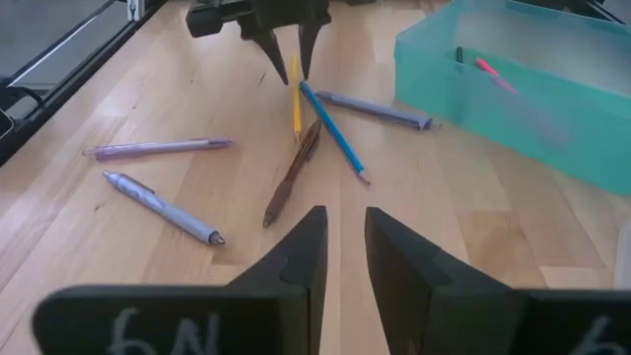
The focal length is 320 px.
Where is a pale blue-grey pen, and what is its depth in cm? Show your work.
Position in the image: (392, 114)
Edges: (316, 93), (431, 126)
Size in the image = sqrt((431 - 316)^2 + (126 - 93)^2) = 120 px
Physical size: about 13.4 cm
Distance = focal length * physical size / size in the image = 320 * 13.4 / 120 = 35.7 cm
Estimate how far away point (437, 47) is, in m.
0.406
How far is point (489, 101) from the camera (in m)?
0.294
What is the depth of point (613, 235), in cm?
24.3
